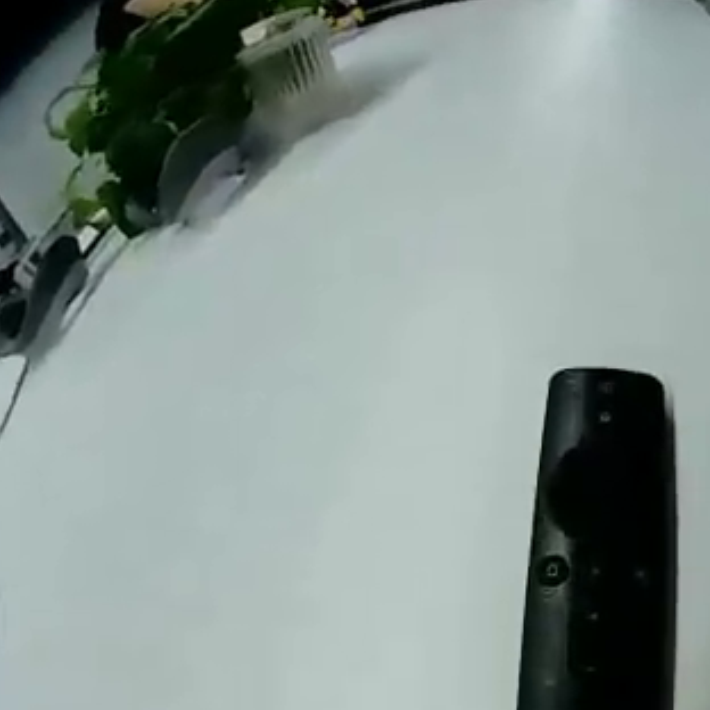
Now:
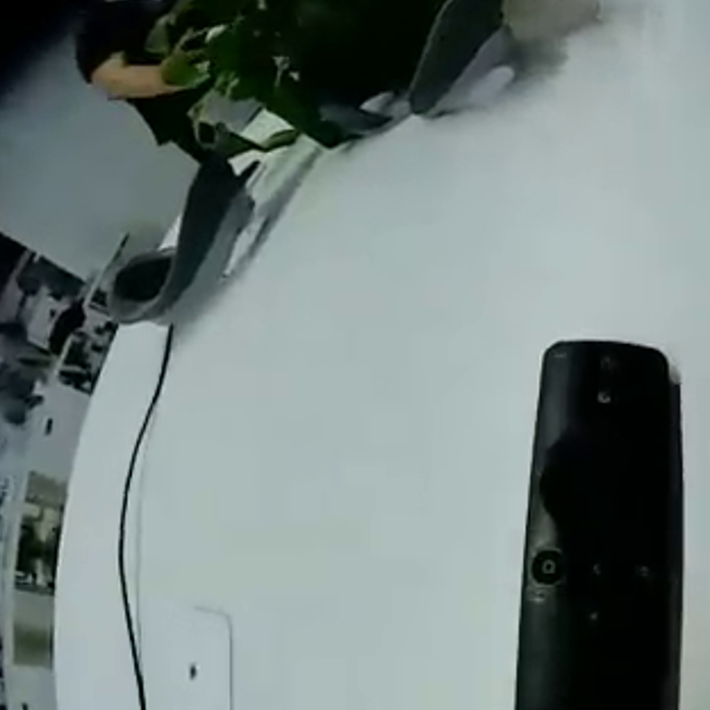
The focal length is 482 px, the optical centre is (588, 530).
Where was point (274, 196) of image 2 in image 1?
[98, 269]
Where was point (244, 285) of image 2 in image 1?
[58, 346]
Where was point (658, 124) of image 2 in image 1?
[238, 258]
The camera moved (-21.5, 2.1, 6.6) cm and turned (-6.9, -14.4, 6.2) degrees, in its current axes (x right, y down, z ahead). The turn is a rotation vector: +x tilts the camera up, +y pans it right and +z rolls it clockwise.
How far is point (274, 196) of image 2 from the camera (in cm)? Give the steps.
In image 1: (98, 269)
Lens distortion: too large to triangulate
Depth ≈ 27.9 cm
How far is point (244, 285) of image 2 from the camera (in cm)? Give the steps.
In image 1: (58, 346)
Lens distortion: too large to triangulate
Depth ≈ 24.8 cm
